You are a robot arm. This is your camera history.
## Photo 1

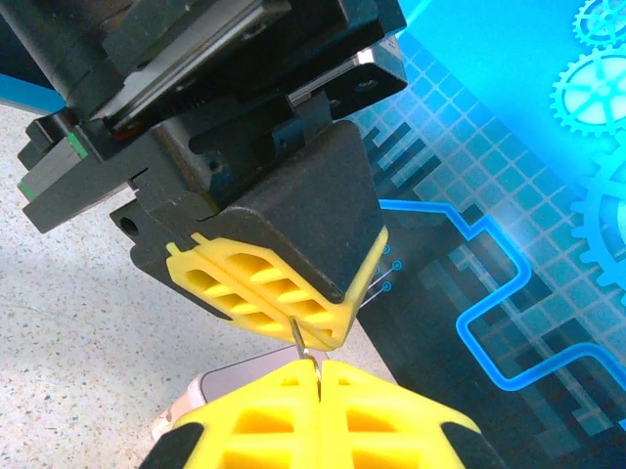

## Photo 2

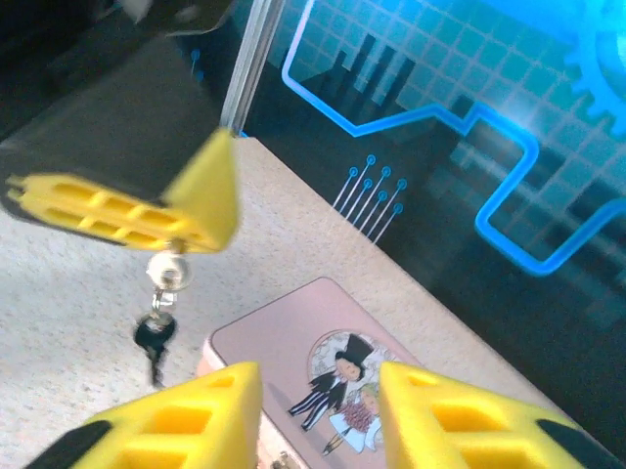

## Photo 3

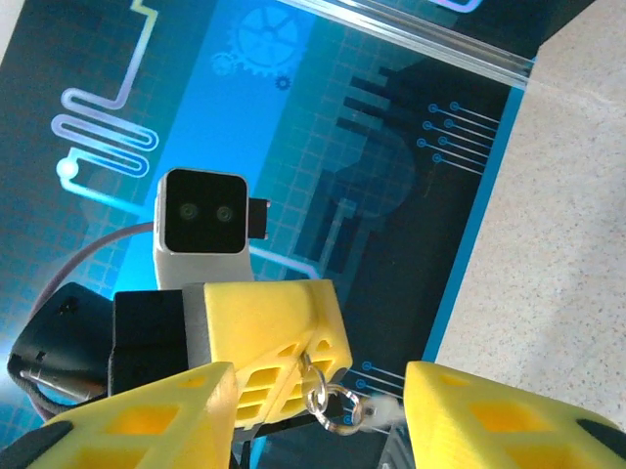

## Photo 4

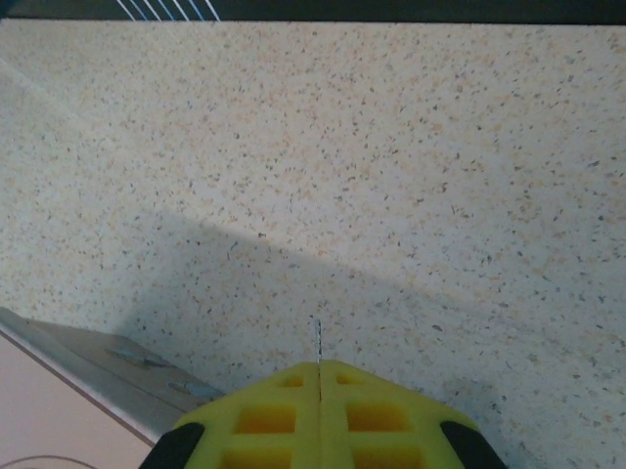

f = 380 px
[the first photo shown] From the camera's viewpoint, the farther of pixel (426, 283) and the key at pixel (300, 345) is pixel (426, 283).
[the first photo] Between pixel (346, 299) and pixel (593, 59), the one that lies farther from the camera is pixel (593, 59).
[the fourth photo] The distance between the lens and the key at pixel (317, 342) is 7.5 inches.
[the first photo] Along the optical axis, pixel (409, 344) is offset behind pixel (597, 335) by 5.8 inches.
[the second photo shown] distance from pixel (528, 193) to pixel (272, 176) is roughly 17.6 inches
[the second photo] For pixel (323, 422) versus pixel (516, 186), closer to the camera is pixel (323, 422).
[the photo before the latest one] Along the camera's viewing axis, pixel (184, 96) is 29.0 inches out.
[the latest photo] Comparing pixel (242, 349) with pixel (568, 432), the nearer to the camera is pixel (568, 432).
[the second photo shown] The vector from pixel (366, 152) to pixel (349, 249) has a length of 7.0 inches.
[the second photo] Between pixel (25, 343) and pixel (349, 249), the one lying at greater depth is pixel (349, 249).
